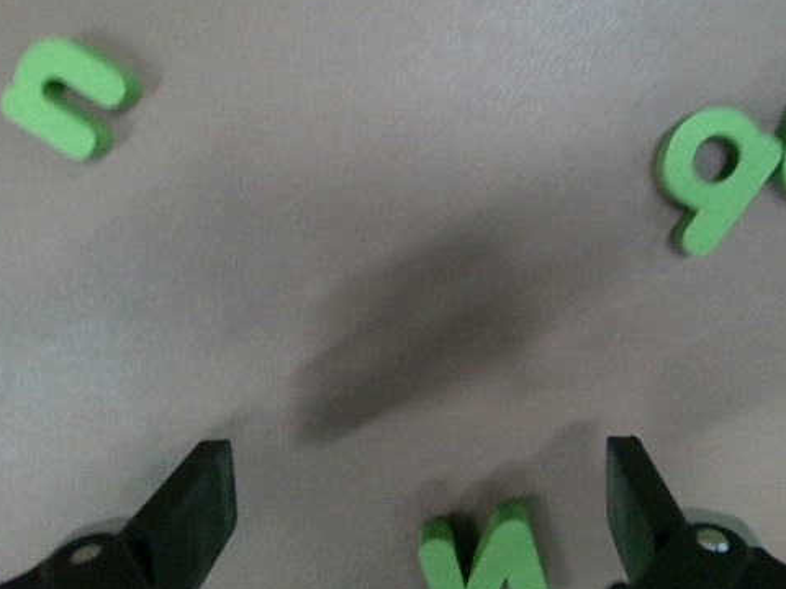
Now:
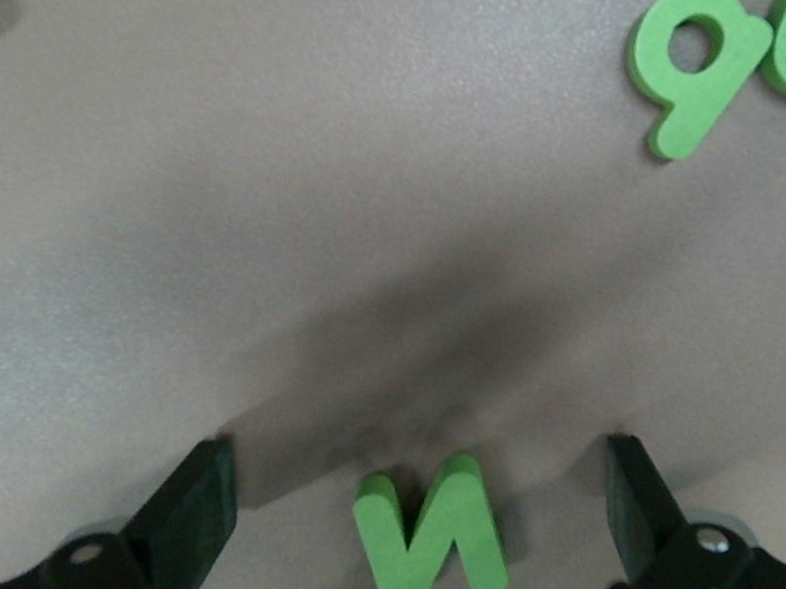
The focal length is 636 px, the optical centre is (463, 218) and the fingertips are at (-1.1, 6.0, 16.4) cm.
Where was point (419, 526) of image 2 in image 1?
[475, 565]
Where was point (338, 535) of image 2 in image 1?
[403, 574]
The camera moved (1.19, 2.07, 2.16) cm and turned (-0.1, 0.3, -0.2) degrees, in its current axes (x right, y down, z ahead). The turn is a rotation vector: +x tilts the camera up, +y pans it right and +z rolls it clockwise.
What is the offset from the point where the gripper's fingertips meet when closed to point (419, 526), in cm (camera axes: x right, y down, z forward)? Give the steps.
Same point in image 1: (475, 565)
Lens distortion: small
With the camera's turn undone = (475, 565) rotated by (0.1, -0.3, 0.2) degrees = (470, 564)
Disparity in x = 470 - 419 = 51 px
Pixels from centre = 470 - 463 = 7 px
Depth = (focal length * move right - pixels from centre * move ahead) / disparity = (636 * 1.19 - 7 * 2.16) / 51 = (756.84 - 15.12) / 51 = 741.72 / 51 = 14.5 cm
Right of the camera = (x - centre x) * depth / focal length = (419 - 463) * 14.5 / 636 = -1.0 cm
Down from the camera = (y - centre y) * depth / focal length = (526 - 218) * 14.5 / 636 = 7.0 cm
Offset = (right, down, depth) - fingertips = (-1.0, 7.0, 14.5) - (-1.1, 6.0, 16.4) = (0.1, 1.0, -1.9) cm
Between the fingers? yes
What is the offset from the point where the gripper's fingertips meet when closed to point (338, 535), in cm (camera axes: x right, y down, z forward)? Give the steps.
Same point in image 1: (403, 574)
Lens distortion: small
With the camera's turn undone = (403, 574) rotated by (0.1, -0.3, 0.2) degrees = (398, 573)
Disparity in x = 398 - 338 = 60 px
Pixels from centre = 398 - 463 = -65 px
Depth = (focal length * move right - pixels from centre * move ahead) / disparity = (636 * 1.19 - (-65) * 2.16) / 60 = (756.84 - (-140.4)) / 60 = 897.24 / 60 = 15.0 cm
Right of the camera = (x - centre x) * depth / focal length = (338 - 463) * 15.0 / 636 = -2.9 cm
Down from the camera = (y - centre y) * depth / focal length = (535 - 218) * 15.0 / 636 = 7.5 cm
Offset = (right, down, depth) - fingertips = (-2.9, 7.5, 15.0) - (-1.1, 6.0, 16.4) = (-1.8, 1.5, -1.4) cm
Between the fingers? maybe
